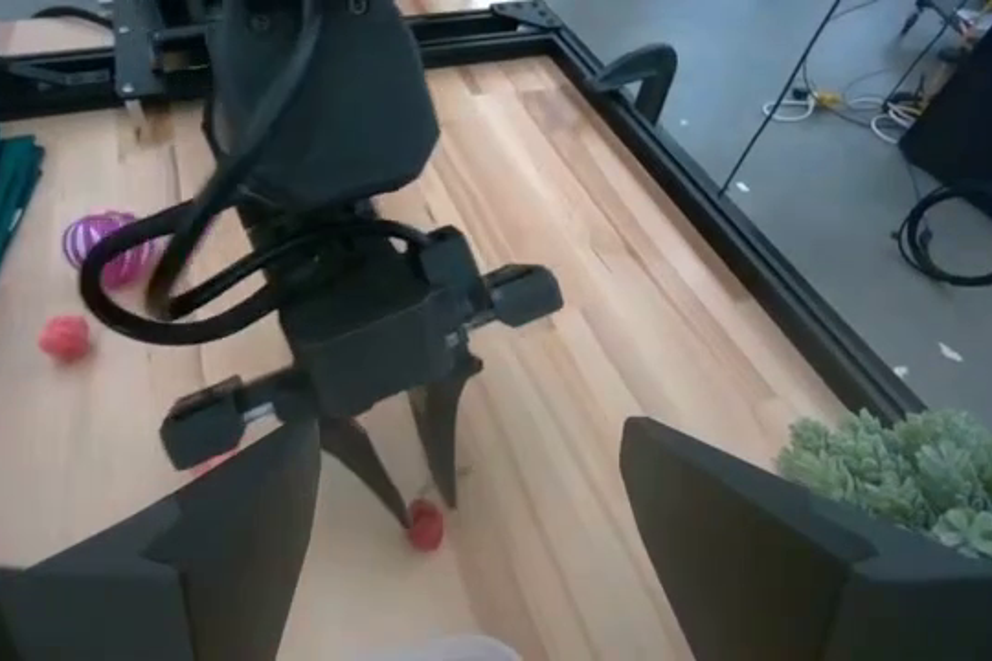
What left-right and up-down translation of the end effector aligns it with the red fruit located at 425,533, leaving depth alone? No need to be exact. left: 10 mm, then down: 145 mm
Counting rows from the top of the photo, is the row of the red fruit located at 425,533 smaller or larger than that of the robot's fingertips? larger
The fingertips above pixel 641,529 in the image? yes
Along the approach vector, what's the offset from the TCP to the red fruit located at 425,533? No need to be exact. around 152 mm
